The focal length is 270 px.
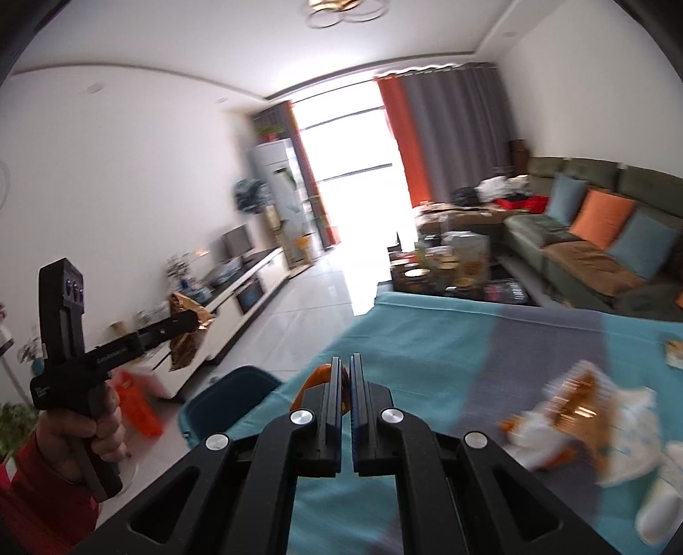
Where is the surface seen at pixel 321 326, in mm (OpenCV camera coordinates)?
(-147, 362, 1987)

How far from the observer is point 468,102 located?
279.3 cm

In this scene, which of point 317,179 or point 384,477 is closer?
point 384,477

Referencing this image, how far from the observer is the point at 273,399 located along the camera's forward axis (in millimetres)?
305

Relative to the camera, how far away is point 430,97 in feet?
9.514

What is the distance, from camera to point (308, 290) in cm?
273.5

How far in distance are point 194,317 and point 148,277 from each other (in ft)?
6.665

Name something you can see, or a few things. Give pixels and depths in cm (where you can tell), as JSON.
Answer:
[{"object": "orange peel", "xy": [316, 379]}, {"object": "bench", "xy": [428, 341], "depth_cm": 33.8}]

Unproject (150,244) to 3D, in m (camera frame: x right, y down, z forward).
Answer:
(-1.528, -0.302, 1.764)

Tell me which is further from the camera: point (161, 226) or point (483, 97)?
point (483, 97)

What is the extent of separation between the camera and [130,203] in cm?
159.4

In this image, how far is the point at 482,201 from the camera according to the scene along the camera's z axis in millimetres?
2563

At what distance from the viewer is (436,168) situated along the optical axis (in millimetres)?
3288

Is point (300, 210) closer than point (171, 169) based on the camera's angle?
No

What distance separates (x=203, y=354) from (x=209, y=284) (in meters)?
0.748

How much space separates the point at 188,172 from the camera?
88.32 inches

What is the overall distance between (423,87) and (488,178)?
152.8cm

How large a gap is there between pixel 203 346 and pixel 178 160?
5.891 ft
